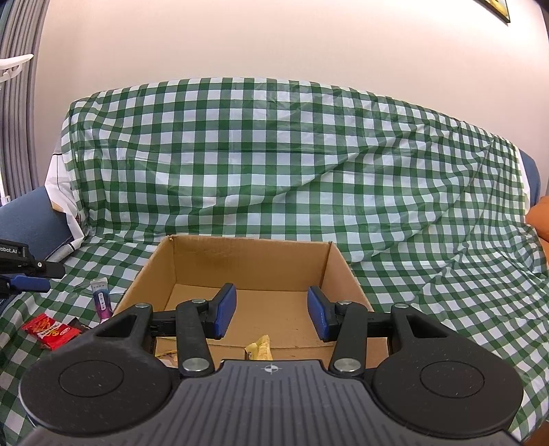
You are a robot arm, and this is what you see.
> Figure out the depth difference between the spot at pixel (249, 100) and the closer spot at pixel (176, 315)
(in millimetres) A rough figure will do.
526 mm.
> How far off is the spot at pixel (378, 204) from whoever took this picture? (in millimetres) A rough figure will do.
654 mm.
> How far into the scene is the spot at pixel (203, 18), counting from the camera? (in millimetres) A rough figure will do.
606 mm.
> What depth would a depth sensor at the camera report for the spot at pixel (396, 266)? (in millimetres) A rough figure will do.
600 mm.
